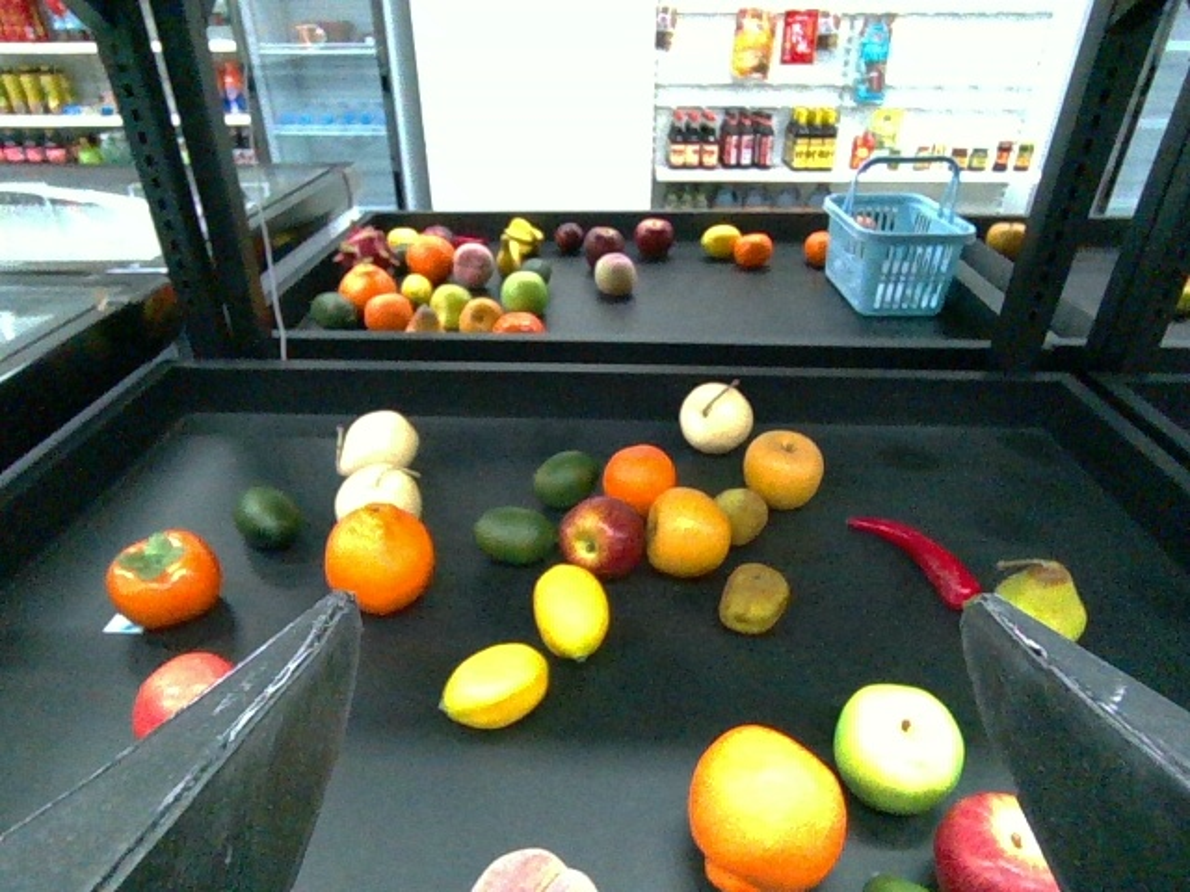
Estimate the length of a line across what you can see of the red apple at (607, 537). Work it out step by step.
Physical span ~ 8.3 cm
Endpoints: (558, 537), (644, 537)
Span in the image = 644 - 558 = 86 px
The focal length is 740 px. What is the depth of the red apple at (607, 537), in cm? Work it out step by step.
Distance = focal length * physical span / span in the image = 740 * 8.3 / 86 = 71.4 cm
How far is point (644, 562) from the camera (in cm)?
75.1
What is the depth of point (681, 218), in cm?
198.3
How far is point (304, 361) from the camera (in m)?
1.016
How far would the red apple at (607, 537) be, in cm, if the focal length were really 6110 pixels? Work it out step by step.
Distance = focal length * physical span / span in the image = 6110 * 8.3 / 86 = 589.7 cm
